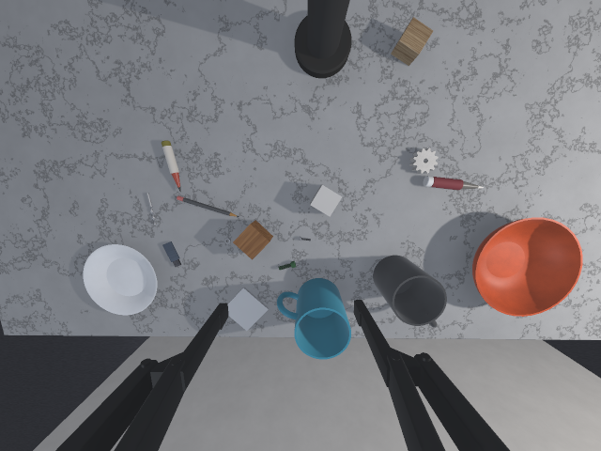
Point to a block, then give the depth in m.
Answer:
(325, 200), 0.386 m

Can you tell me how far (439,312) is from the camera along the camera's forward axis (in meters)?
0.35

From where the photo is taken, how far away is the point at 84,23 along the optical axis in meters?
0.38

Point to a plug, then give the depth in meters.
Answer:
(172,254), 0.440 meters

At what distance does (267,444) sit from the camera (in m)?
0.56

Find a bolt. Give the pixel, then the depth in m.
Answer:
(286,266), 0.438 m

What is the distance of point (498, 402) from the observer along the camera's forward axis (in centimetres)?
66.0

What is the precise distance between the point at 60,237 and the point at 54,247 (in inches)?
1.00

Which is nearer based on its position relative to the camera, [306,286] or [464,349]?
[306,286]

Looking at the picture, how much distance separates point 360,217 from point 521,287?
32.7 centimetres

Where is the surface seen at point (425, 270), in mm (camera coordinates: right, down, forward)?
(238, 85, 442)

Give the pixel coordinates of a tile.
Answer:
(246, 308)

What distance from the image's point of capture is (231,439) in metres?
0.57

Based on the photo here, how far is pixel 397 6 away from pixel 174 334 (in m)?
0.71

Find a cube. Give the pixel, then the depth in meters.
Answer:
(253, 240), 0.394 meters

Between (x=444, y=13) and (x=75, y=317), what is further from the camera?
(x=75, y=317)

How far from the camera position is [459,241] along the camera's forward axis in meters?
0.43

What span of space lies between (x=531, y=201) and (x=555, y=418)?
63.9cm

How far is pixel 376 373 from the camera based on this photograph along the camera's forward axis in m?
0.76

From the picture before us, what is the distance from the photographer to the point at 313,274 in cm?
44.9

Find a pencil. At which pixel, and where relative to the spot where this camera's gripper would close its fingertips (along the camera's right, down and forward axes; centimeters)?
(206, 206), offset (-16.4, -9.9, 24.2)

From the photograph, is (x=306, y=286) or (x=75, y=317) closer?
(x=306, y=286)

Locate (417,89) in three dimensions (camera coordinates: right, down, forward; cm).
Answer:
(19.6, -22.7, 39.0)
